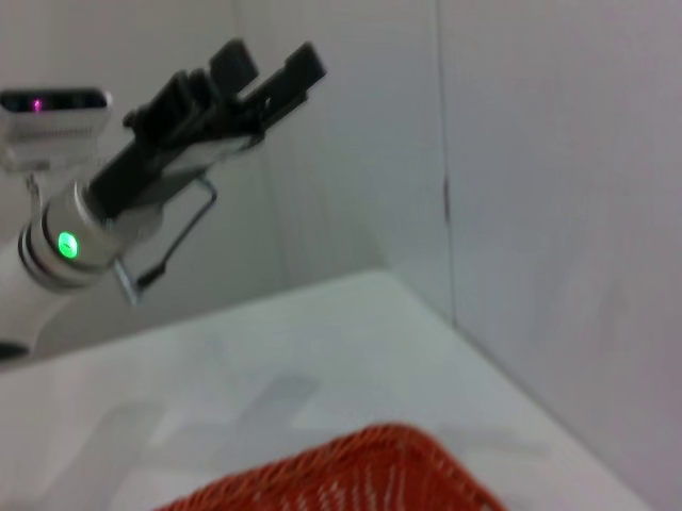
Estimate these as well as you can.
Compared with the surface at 613,491, is the surface at 646,243 closer to the camera? Answer in JSON.
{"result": true}
How far does the camera sit from the surface at 106,316? Answer in centimeters. Answer in JSON.
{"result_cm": 114.3}
Give the range difference of the surface at 52,32 relative to the surface at 508,120. Answer in centimeters. Answer in JSON.
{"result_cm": 45.1}
i need the depth for the surface at 468,105
Answer in centimeters. Answer in JSON.
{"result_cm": 55.2}
Where along the depth axis is the surface at 424,85, counting from the camera? Answer in centimeters. Answer in JSON.
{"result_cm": 61.6}
Please estimate how far the surface at 424,85 lies from the surface at 646,243. Answer in centimeters. Answer in JSON.
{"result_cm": 28.9}
